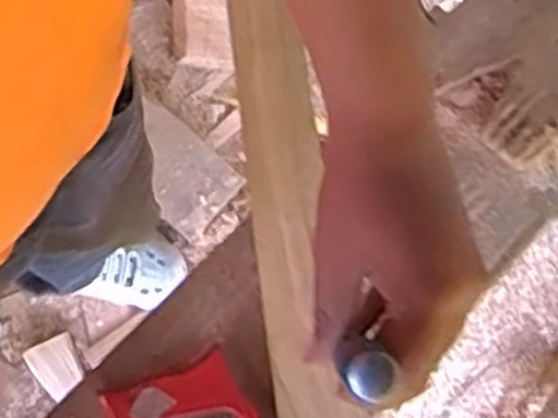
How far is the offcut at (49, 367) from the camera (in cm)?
120.3
